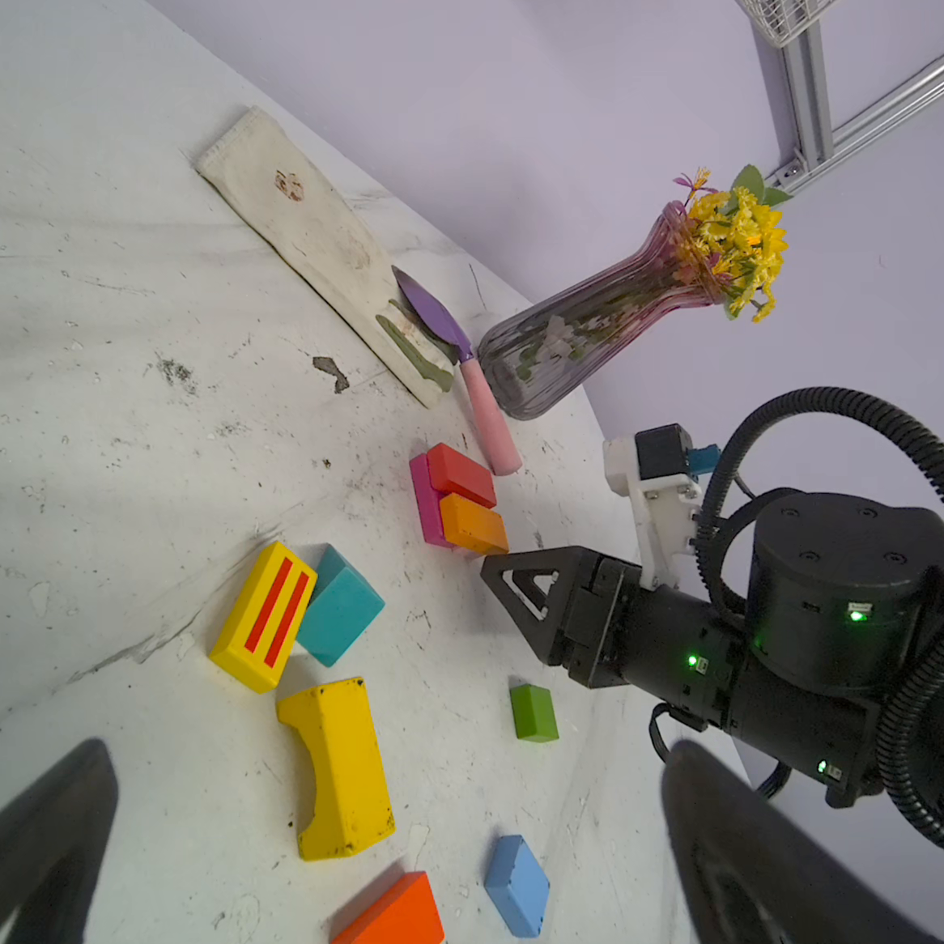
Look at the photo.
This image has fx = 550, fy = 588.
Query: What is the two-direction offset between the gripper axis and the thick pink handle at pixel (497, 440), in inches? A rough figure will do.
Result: It's 4 in to the right and 5 in down.
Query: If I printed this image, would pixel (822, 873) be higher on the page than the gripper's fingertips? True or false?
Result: False.
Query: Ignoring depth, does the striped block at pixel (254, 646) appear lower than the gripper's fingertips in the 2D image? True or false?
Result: False.
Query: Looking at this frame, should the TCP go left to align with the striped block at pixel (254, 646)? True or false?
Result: true
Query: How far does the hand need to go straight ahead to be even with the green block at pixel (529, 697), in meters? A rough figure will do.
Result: That'd be 0.20 m.
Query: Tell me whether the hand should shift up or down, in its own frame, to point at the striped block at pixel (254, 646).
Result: For pointing at the striped block at pixel (254, 646), the required vertical shift in the tool frame is down.
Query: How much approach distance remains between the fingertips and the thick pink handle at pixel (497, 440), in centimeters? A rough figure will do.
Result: Looks like 38 cm.
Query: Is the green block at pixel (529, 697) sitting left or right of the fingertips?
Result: Easy: right.
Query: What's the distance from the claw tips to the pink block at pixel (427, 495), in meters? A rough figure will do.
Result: approx 0.29 m
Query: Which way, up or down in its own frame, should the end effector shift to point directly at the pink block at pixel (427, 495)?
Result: To aim directly at the pink block at pixel (427, 495), the end effector must shift, in its own frame, down.
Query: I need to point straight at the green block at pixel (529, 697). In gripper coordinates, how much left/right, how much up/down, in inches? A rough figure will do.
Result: To line the gripper up with the green block at pixel (529, 697) in its own frame, it should move 4 in to the right and 8 in down.
